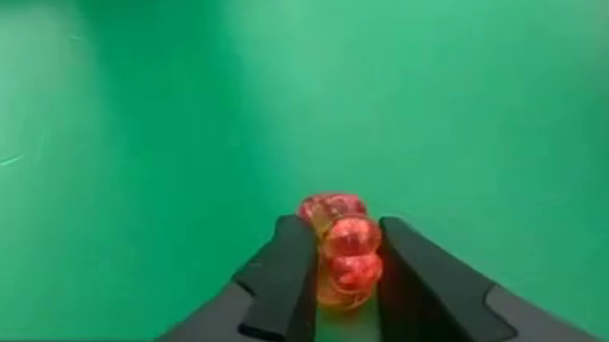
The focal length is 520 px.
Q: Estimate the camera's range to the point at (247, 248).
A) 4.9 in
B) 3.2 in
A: A)
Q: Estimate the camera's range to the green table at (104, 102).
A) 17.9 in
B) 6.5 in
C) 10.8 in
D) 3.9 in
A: B)
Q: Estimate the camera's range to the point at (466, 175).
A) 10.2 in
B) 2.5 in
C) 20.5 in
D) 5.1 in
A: D)
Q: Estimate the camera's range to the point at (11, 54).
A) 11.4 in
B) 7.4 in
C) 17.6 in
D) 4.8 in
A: B)
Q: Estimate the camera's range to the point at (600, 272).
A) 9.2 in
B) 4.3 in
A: B)
